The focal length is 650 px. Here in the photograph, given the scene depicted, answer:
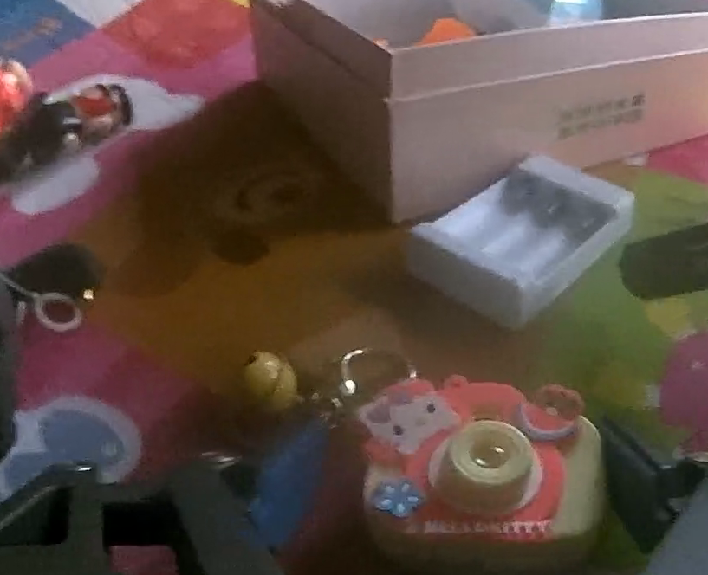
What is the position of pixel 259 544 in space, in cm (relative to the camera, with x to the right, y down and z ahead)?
(-1.3, 3.3, 7.8)

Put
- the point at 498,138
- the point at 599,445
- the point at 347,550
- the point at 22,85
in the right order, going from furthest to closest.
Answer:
the point at 22,85 → the point at 498,138 → the point at 347,550 → the point at 599,445

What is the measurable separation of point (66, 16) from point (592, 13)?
377 millimetres

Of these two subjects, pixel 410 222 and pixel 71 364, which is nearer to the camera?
pixel 71 364

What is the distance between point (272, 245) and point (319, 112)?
7.7 centimetres

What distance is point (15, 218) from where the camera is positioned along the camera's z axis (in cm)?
28.0

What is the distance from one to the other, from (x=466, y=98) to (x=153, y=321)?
133 mm

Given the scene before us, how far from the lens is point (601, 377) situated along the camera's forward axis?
17.6cm

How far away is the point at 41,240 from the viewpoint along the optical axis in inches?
10.30

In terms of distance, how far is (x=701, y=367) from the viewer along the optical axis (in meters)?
0.17

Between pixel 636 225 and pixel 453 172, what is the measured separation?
74mm

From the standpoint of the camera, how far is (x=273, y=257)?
23.5cm

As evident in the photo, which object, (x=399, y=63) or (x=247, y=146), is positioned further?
(x=247, y=146)

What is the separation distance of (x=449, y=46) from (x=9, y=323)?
0.533ft

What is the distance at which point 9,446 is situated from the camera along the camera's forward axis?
6.46 inches

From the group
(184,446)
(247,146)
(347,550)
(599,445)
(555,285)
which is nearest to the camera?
(599,445)

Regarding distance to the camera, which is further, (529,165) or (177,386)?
(529,165)

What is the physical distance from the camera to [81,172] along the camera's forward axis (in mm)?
307

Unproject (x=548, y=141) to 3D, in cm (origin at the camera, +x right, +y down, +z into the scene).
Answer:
(7.7, -5.9, 24.6)

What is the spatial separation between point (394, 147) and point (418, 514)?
0.14 m

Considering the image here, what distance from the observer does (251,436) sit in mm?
174

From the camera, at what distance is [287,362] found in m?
0.19

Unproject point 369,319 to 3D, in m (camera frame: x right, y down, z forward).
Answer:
(0.005, 0.010, 0.205)
